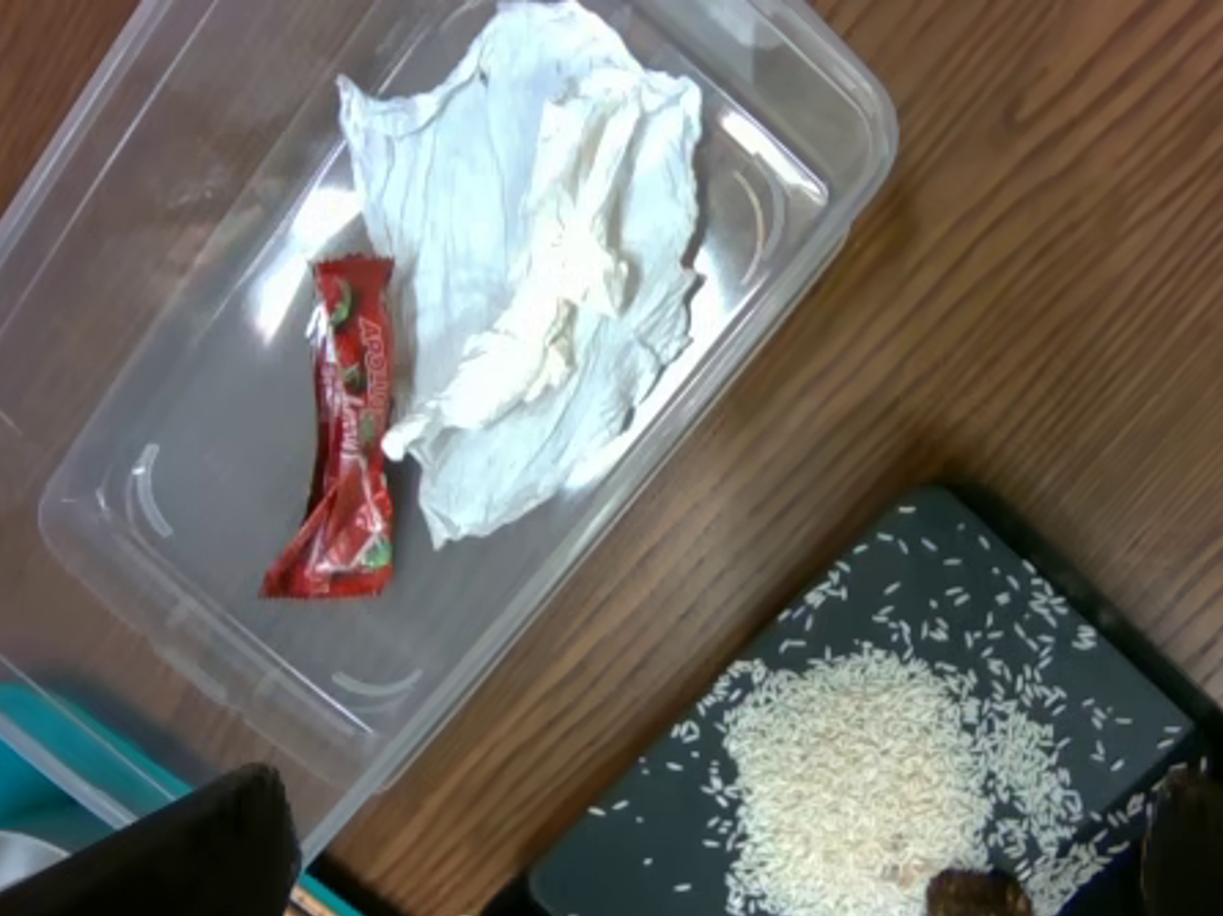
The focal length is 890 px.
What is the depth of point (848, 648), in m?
0.352
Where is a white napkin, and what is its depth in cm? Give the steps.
Pixel: (525, 165)
Opposite edges: (396, 284), (689, 244)
Size in the image = √((689 − 396)² + (284 − 244)²) = 296 px
Actual size ≈ 11.2 cm
Depth = focal length × actual size / size in the image = 890 × 11.2 / 296 = 33.7 cm
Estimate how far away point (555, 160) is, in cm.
30.6
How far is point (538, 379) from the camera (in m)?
0.325
